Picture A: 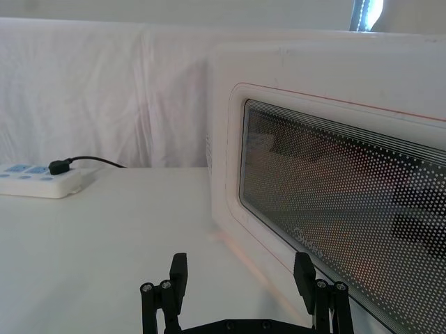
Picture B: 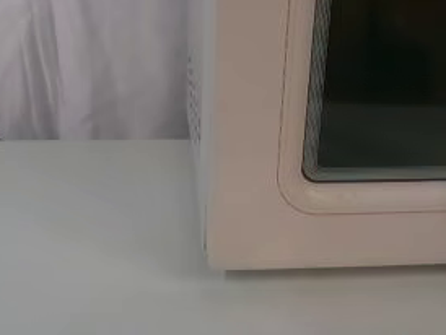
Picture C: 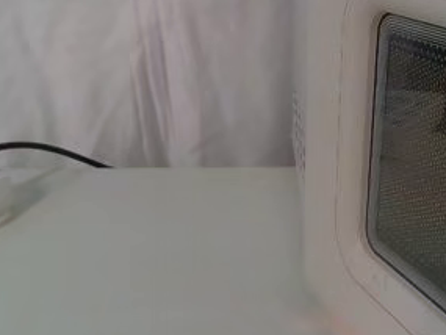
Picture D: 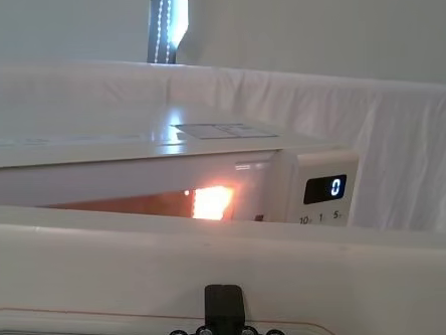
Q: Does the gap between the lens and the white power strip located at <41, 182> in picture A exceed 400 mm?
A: yes
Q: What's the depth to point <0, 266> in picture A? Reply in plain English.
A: It's about 327 mm away.
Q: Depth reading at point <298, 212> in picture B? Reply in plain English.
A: Estimated at 385 mm.
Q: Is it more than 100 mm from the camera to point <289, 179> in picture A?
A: yes
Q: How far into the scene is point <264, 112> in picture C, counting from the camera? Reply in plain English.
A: Its depth is about 695 mm.
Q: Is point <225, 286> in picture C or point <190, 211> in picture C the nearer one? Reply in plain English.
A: Point <225, 286> in picture C sits closer.
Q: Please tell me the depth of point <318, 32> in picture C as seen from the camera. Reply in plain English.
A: Somewhere near 336 mm.
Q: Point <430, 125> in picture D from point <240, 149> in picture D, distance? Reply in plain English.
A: 897 mm or so.
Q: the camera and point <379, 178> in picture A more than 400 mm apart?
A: no
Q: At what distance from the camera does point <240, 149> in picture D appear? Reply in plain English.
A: Maybe 320 mm.
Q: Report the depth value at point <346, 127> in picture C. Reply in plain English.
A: 324 mm from the camera.
